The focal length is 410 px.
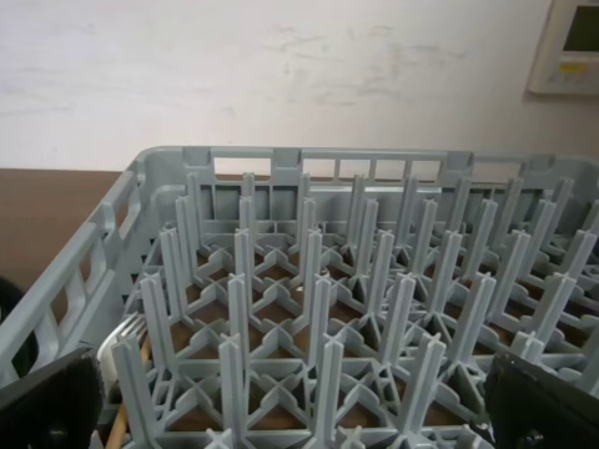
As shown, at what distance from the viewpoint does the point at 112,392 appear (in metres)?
0.262

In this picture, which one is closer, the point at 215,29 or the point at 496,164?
the point at 496,164

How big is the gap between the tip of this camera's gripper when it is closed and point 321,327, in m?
0.192

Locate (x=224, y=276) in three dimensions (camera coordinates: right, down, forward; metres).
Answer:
(-0.075, 0.051, 0.401)

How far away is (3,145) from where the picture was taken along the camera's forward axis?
0.595 m

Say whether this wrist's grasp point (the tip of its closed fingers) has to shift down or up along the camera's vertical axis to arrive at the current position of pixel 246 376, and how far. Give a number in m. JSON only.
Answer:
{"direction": "down", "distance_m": 0.071}

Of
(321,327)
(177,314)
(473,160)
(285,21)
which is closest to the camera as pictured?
(321,327)

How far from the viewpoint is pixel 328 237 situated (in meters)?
0.449

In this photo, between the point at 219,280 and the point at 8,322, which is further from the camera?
the point at 219,280

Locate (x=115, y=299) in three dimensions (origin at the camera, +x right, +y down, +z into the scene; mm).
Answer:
(-143, 59, 311)

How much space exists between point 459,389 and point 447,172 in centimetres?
23.6

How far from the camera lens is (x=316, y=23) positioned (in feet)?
1.741

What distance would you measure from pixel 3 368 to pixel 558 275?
0.354m

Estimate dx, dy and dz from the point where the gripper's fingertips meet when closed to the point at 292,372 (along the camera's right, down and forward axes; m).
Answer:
(-0.003, 0.071, 0.194)

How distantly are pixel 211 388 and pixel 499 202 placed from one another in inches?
14.52

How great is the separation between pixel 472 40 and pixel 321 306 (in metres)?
0.464

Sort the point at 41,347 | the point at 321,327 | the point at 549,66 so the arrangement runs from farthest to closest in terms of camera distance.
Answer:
1. the point at 549,66
2. the point at 321,327
3. the point at 41,347

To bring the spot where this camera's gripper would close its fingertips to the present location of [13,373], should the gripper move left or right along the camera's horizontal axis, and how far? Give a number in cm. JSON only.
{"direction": "left", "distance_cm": 13.7}

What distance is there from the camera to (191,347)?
0.304m

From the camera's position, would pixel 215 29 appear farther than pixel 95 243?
Yes

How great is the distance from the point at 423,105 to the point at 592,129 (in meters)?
0.268

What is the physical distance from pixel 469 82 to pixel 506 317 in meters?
0.369

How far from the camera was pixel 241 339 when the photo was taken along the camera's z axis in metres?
0.280

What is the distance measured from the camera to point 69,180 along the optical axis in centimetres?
58.7

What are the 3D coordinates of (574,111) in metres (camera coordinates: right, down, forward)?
(0.409, -0.168, 0.602)

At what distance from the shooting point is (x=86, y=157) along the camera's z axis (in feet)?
2.000

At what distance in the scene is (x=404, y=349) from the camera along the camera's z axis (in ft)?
1.019
